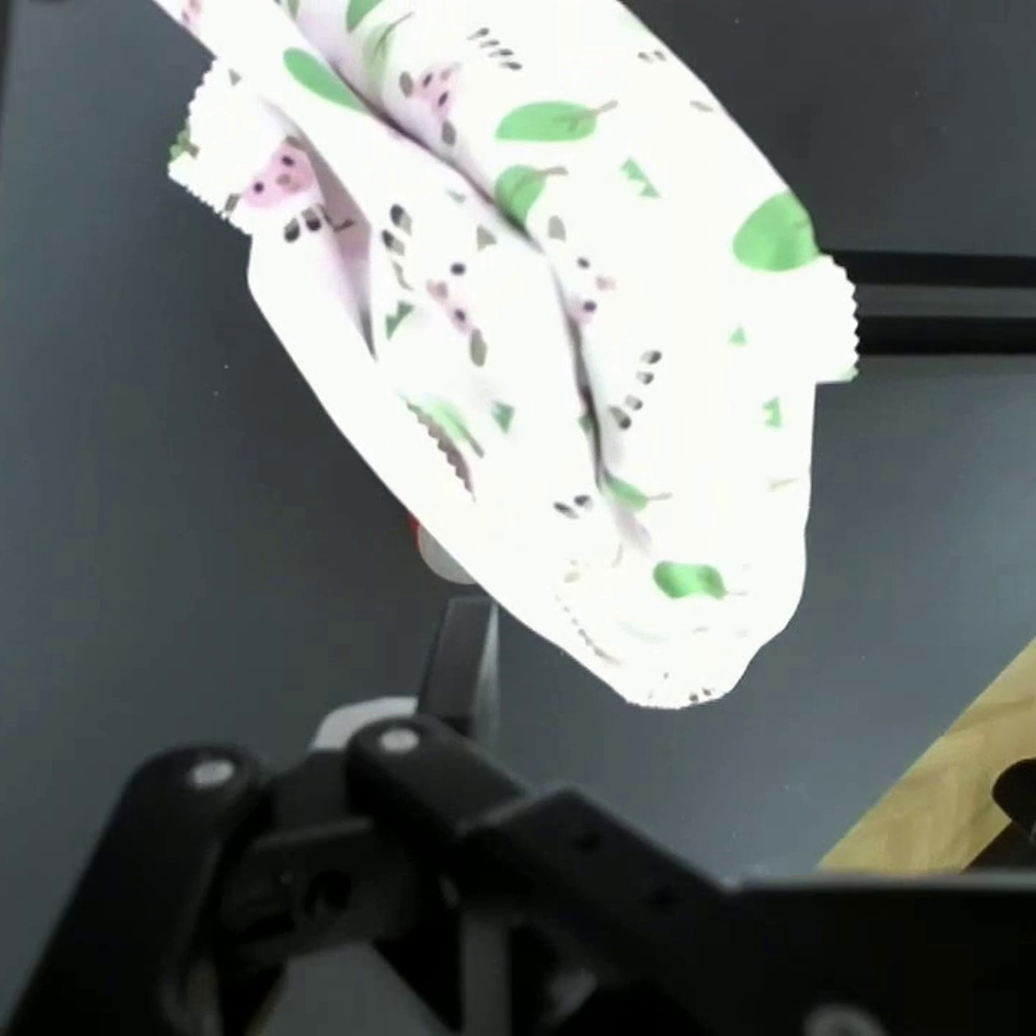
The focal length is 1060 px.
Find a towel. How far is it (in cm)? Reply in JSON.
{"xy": [553, 292], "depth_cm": 17.5}
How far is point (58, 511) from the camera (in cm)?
40.2
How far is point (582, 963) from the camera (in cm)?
8.3
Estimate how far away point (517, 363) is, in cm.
17.9
